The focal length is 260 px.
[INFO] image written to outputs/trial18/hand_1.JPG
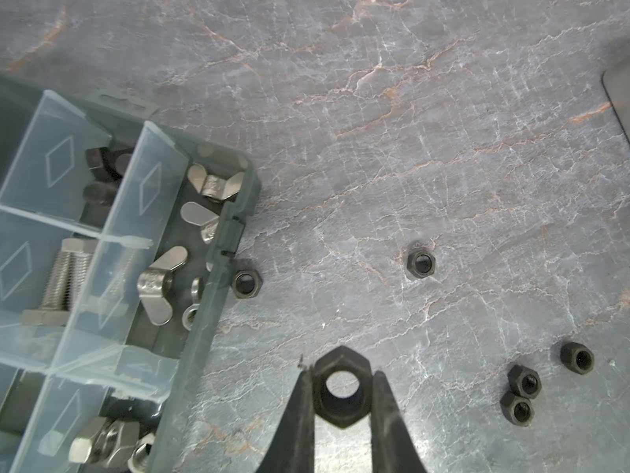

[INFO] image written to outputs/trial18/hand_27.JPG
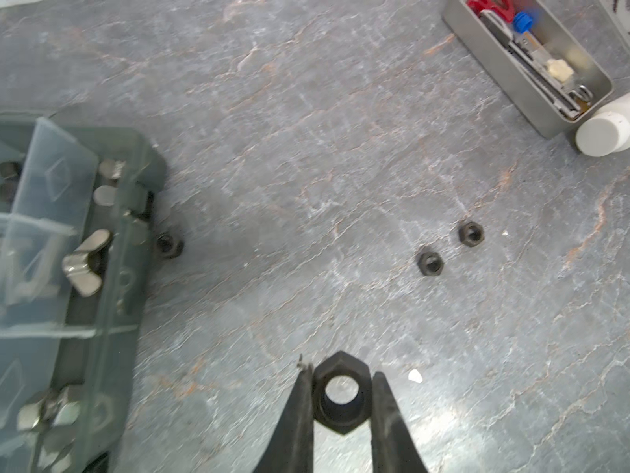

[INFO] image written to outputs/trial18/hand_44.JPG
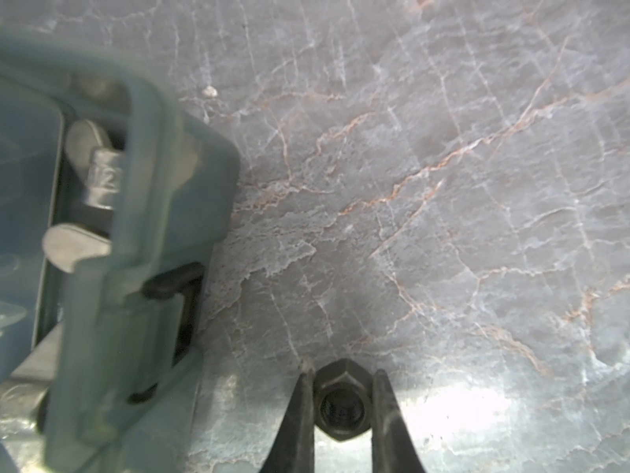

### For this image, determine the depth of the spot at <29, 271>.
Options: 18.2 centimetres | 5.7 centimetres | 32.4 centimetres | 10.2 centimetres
10.2 centimetres

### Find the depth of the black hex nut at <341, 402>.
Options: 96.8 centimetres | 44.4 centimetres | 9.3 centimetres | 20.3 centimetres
9.3 centimetres

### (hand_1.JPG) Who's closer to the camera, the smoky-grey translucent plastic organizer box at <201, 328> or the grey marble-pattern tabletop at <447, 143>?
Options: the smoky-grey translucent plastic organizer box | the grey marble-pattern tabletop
the smoky-grey translucent plastic organizer box

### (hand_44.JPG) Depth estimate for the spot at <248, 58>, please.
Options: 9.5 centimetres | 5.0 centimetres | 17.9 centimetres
9.5 centimetres

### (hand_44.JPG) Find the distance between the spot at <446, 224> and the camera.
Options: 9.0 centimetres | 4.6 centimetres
9.0 centimetres

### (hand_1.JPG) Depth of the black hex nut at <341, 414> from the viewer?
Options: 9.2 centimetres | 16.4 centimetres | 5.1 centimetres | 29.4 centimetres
9.2 centimetres

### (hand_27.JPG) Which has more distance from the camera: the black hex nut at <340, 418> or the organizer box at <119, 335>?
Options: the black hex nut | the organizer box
the organizer box

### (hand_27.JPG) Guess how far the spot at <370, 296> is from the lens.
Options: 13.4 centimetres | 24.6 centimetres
24.6 centimetres

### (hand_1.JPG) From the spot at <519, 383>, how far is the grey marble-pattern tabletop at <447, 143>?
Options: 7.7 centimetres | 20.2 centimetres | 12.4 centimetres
20.2 centimetres

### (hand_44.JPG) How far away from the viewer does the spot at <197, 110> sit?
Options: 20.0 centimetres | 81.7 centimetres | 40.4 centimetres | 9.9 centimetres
9.9 centimetres

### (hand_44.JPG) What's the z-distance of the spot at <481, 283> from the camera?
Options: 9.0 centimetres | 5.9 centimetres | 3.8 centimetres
9.0 centimetres

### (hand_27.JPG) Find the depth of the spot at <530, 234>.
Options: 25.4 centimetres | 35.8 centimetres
25.4 centimetres

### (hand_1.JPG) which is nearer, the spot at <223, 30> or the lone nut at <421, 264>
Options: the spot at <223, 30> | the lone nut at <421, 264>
the lone nut at <421, 264>

